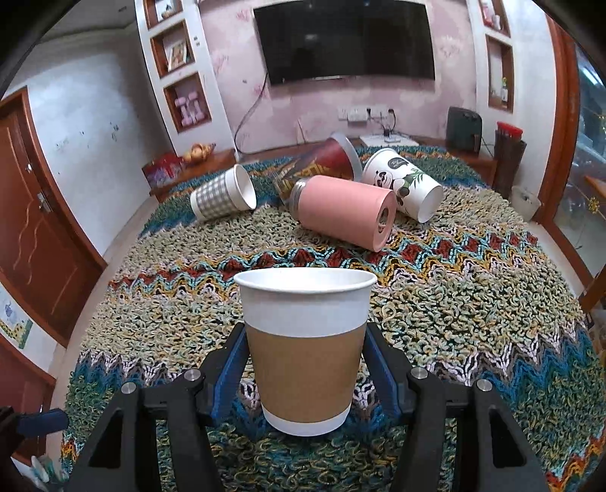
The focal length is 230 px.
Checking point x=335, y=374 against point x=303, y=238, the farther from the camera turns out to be point x=303, y=238.
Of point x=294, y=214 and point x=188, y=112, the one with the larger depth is point x=188, y=112.
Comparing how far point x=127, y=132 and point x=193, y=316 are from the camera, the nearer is point x=193, y=316.
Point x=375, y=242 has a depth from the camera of 21 cm.
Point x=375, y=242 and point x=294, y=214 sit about 9 cm from each other.
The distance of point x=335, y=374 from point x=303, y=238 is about 19 cm.
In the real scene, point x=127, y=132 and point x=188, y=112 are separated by 129 cm, point to point.
